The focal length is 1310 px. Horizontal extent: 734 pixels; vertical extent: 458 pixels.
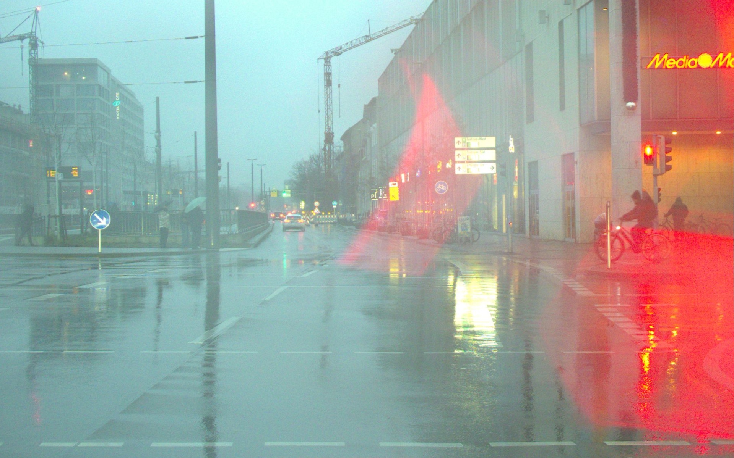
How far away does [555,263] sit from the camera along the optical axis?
56.4m

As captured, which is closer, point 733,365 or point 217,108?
point 733,365

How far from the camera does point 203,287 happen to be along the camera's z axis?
146ft

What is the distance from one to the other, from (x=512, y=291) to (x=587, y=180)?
5.74 meters

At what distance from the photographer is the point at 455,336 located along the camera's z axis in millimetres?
56721

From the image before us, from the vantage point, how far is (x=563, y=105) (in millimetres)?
56155

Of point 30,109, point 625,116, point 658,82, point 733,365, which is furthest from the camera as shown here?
point 658,82

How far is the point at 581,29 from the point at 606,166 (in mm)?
5776

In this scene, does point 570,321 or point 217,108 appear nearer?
point 217,108

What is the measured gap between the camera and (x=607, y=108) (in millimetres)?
48317

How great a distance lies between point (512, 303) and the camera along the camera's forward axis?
56.8 meters

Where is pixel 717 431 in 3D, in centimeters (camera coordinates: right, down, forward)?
(230, 134, 854)

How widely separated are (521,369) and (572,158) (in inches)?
367

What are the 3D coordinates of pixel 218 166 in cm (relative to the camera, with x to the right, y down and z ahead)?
(-509, -200, 4563)

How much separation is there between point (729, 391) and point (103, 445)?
5.44 metres

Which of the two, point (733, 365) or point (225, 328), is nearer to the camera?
point (733, 365)

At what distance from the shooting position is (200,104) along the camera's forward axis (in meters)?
39.7

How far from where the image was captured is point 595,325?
51.0 meters

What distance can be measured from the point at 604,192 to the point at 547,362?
902cm

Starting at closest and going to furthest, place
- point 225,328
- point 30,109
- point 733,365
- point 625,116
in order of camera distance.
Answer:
point 733,365 → point 225,328 → point 30,109 → point 625,116

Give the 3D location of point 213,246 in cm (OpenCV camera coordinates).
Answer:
(-548, 80, 4743)

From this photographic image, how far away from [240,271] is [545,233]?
13.5 meters

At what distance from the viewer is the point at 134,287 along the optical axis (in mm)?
39596
